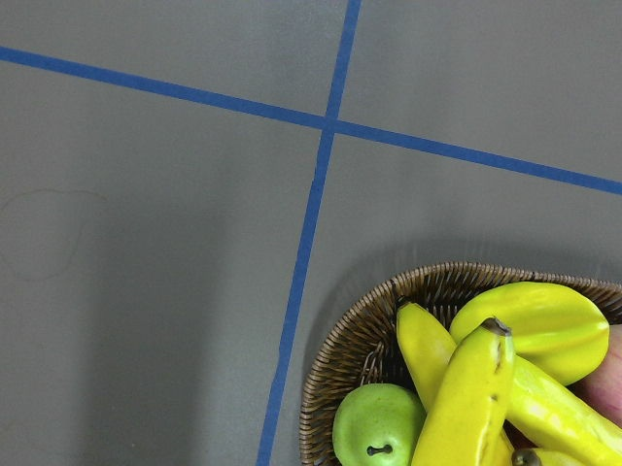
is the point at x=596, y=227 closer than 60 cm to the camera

Yes.

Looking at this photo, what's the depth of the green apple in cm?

About 27.7 cm.

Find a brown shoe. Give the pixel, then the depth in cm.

I don't see the brown shoe anywhere in the frame.

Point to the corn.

I can't tell, because I don't see any corn.

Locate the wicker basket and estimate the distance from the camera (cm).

x=362, y=325, 32.7 cm

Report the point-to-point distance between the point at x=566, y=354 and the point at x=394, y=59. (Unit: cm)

About 24.5 cm.

